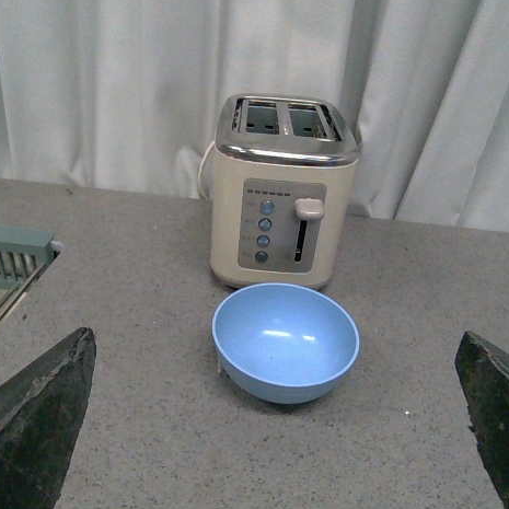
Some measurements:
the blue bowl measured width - 0.13 m
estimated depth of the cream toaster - 0.43 m
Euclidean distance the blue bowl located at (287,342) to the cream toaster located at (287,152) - 0.19 m
